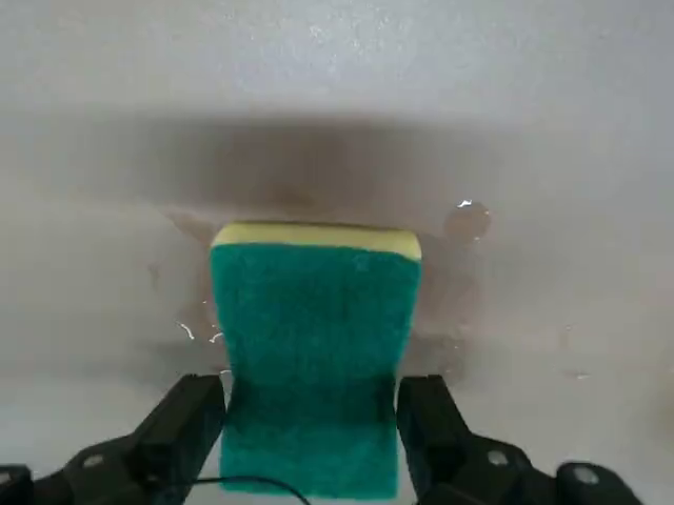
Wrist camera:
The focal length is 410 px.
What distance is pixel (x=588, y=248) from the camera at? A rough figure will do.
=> 15 centimeters
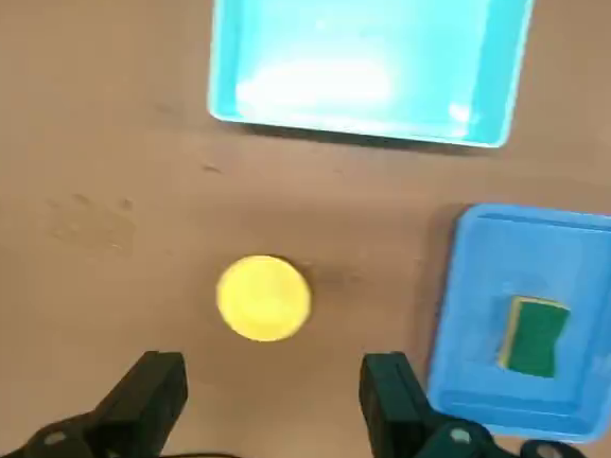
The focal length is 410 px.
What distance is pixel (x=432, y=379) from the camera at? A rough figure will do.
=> 59 centimeters
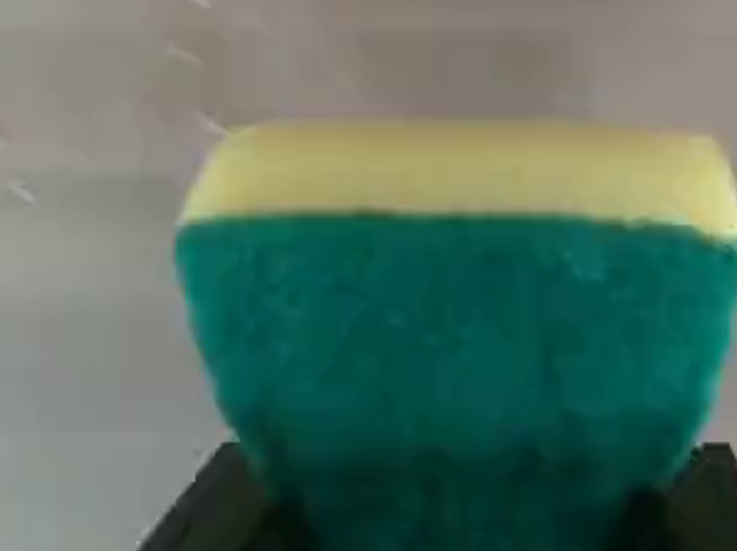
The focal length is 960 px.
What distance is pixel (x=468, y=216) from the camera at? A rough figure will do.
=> 10 centimeters
